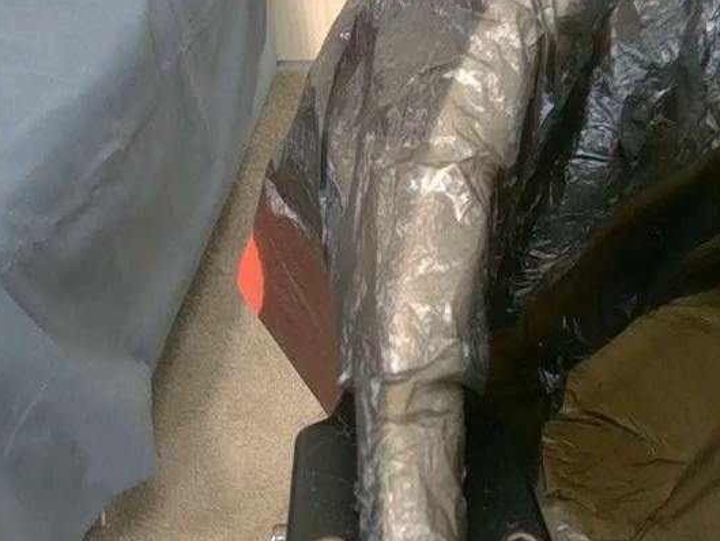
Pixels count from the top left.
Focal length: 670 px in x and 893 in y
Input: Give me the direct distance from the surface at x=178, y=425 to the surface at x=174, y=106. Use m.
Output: 0.240 m.
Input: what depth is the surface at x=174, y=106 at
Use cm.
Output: 61.5 cm.
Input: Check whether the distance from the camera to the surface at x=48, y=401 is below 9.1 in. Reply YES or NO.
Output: NO.
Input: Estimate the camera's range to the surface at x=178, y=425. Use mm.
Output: 678 mm.
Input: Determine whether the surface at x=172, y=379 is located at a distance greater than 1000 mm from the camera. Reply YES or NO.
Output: NO.
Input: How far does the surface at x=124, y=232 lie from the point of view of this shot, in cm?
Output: 52.5 cm.
